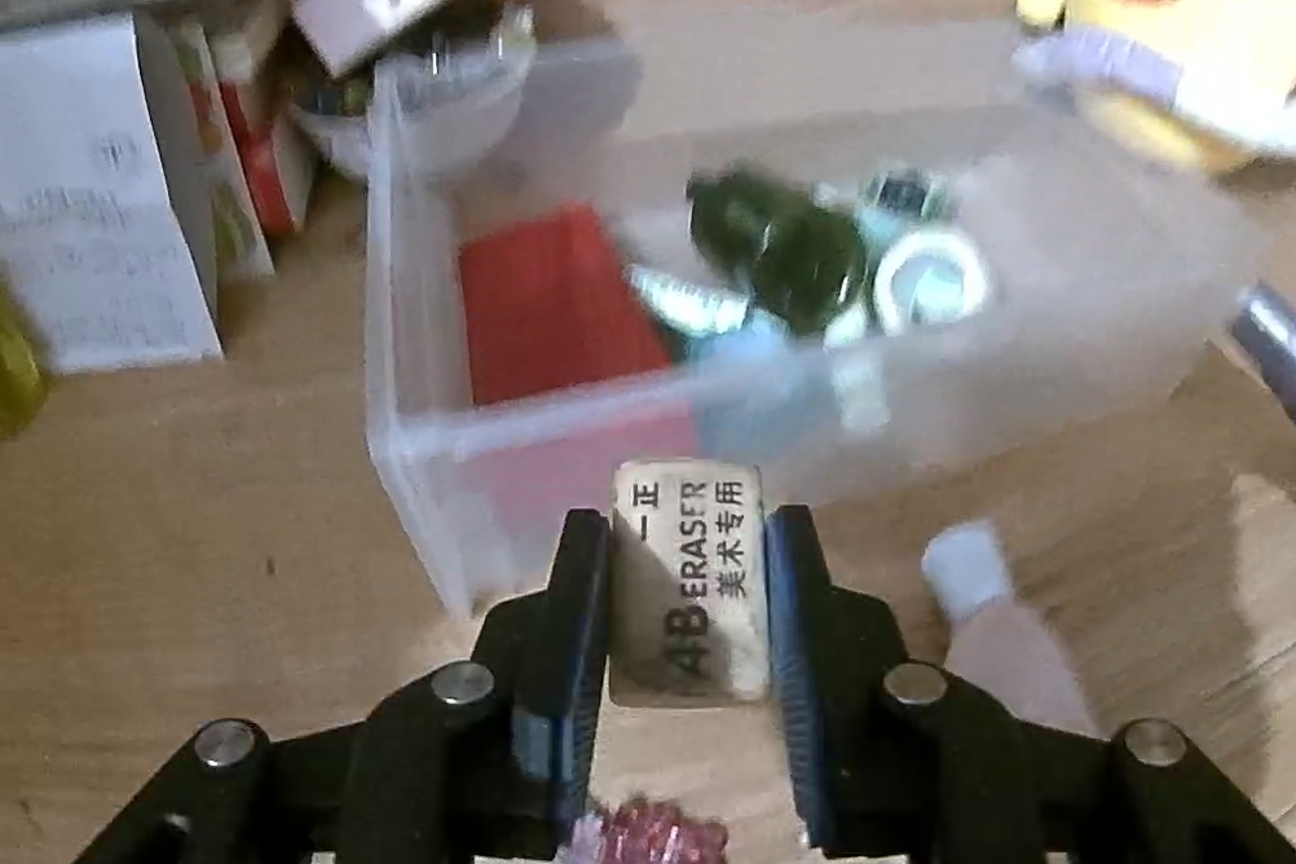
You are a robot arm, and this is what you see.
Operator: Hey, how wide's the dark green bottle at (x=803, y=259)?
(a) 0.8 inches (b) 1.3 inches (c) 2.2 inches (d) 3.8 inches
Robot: b
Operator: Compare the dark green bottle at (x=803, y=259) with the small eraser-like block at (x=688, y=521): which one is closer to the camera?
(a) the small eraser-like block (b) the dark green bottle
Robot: a
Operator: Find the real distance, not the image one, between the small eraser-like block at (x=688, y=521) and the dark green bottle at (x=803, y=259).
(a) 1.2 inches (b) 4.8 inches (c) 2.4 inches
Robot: b
